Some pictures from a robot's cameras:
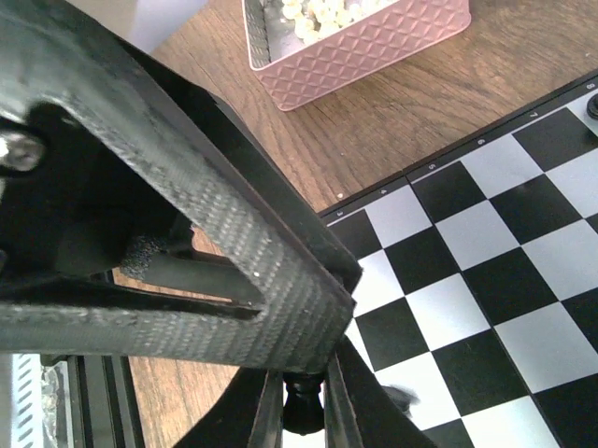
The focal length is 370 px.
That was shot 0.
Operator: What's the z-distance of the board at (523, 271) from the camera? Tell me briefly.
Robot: It's roughly 183 mm from the lens.
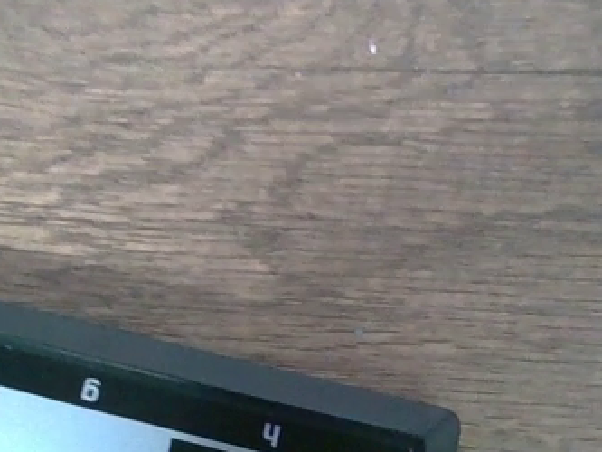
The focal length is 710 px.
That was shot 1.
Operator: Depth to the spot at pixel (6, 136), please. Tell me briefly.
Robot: The camera is 147 mm from the spot at pixel (6, 136).
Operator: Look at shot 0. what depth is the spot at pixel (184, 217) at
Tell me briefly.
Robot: It's roughly 120 mm from the lens.
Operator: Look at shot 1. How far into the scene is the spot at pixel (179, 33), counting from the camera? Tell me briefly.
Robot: 153 mm from the camera.
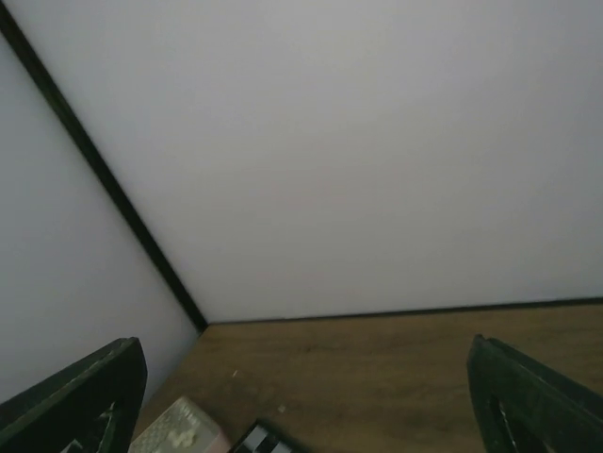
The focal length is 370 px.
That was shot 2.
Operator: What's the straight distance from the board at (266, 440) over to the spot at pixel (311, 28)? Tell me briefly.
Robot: About 681 mm.
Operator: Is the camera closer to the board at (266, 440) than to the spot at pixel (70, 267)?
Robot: yes
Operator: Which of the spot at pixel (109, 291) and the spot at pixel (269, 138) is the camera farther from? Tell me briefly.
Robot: Looks like the spot at pixel (109, 291).
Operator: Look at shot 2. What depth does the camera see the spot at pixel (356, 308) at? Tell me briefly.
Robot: It's 850 mm away.
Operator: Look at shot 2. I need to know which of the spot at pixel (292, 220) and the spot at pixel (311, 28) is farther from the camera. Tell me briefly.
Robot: The spot at pixel (292, 220) is the farther one.
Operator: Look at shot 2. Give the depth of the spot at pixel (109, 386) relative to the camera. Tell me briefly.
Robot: Close to 79 mm.
